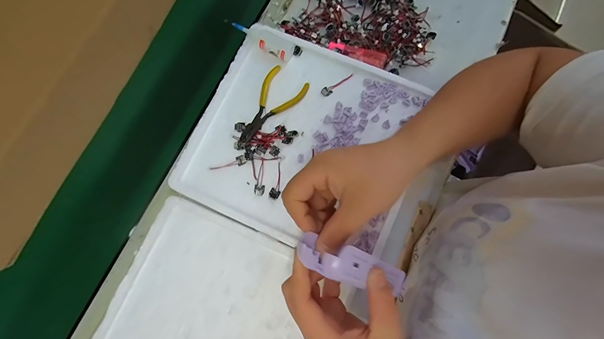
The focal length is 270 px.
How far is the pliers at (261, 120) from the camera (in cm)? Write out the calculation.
Edges: (279, 70), (239, 139)
True size across the view ≈ 10.5 cm
Size in the image = √((279 - 239)² + (139 - 70)²) = 80 px
Depth = focal length · true size / size in the image = 270 · 10.5 / 80 = 35.4 cm
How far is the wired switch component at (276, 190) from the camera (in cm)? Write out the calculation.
Edges: (280, 162), (269, 197)
True size across the view ≈ 4.6 cm
Size in the image = √((280 - 269)² + (197 - 162)²) = 37 px
Depth = focal length · true size / size in the image = 270 · 4.6 / 37 = 33.6 cm
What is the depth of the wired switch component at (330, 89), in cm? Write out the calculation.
Edges: (323, 95), (352, 73)
True size across the view ≈ 4.9 cm
Size in the image = √((352 - 323)² + (95 - 73)²) = 36 px
Depth = focal length · true size / size in the image = 270 · 4.9 / 36 = 36.8 cm
